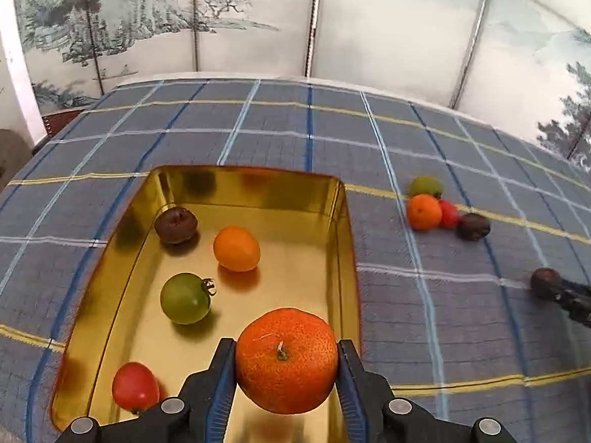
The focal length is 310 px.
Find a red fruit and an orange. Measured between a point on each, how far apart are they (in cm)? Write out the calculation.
Red fruit: pixel (449, 222), depth ≈ 28.8 cm
Orange: pixel (287, 360), depth ≈ 9.9 cm
Gap in the image plane ≈ 18.8 cm
Depth gap = 28.8 − 9.9 = 18.9 cm
Straight-line distance = √(gap in the image plane² + depth gap²) = √(18.8² + 18.9²) = 26.7 cm
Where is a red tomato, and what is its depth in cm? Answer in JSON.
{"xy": [136, 390], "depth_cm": 16.0}
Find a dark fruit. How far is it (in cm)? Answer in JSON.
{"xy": [175, 227], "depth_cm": 25.2}
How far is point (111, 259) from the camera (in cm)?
20.4
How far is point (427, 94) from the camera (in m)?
0.808
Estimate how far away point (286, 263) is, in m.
0.261
